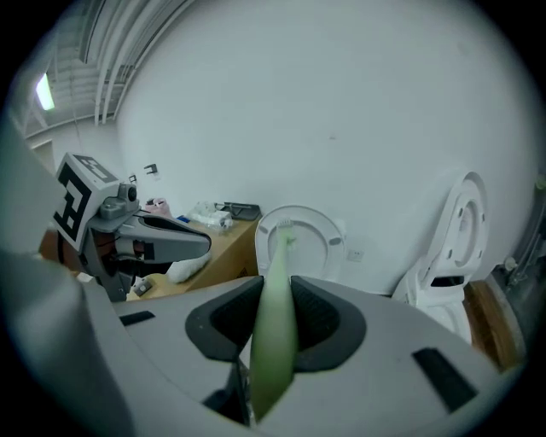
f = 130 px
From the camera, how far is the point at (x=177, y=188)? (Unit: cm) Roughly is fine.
97 centimeters
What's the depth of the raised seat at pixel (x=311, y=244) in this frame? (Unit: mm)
471 millimeters
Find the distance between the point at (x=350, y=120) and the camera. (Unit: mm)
423 millimeters
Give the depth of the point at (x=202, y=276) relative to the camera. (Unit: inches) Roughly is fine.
16 inches
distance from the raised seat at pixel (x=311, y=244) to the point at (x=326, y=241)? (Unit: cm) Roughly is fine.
6 centimeters
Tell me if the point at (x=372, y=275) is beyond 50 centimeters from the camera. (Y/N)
Y
